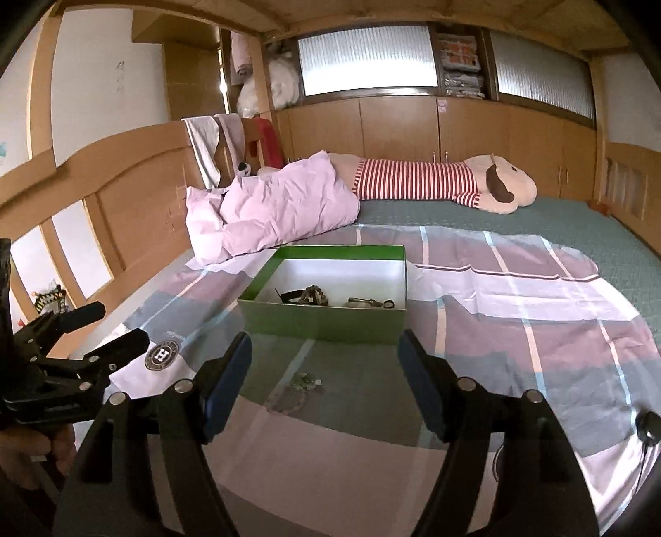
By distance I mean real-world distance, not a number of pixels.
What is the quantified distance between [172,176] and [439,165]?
1.037 metres

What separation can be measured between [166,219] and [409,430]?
80.1 centimetres

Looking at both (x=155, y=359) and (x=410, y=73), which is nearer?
(x=155, y=359)

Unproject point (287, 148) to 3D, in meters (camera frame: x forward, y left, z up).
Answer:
(1.265, 0.213, 0.657)

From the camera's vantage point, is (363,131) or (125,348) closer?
(125,348)

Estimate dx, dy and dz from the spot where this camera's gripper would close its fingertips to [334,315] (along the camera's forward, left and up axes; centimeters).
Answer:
(23.8, -0.9, -3.1)

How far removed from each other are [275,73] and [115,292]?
124.9 cm

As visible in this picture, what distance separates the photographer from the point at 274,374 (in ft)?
1.155

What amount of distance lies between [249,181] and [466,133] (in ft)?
3.351

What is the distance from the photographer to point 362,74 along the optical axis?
1.021 metres

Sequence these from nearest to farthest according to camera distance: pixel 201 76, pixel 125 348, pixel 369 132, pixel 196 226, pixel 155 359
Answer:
pixel 125 348 → pixel 155 359 → pixel 196 226 → pixel 369 132 → pixel 201 76

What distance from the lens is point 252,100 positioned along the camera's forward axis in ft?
3.654

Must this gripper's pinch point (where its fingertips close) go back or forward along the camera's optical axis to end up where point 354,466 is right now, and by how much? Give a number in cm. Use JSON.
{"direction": "forward", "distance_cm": 9.0}

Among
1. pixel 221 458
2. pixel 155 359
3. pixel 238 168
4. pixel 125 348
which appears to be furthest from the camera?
pixel 238 168

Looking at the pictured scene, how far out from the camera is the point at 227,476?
0.689 feet

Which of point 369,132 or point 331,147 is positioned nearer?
point 369,132

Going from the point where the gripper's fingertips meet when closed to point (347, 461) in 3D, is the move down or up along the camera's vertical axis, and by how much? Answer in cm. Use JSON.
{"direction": "down", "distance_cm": 18.1}

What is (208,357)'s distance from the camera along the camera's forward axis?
388 mm

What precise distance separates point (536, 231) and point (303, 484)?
0.914 m

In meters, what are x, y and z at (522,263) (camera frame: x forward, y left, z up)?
(0.495, -0.487, 0.013)

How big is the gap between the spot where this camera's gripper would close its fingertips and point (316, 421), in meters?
0.216

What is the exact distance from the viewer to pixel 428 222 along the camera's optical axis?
777 mm

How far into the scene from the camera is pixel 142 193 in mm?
561

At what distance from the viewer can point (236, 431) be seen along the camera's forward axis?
26.8 centimetres

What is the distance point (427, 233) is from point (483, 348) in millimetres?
440

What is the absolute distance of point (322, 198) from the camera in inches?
29.74

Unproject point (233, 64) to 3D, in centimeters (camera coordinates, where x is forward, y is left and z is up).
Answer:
(101.7, 52.6, 115.3)
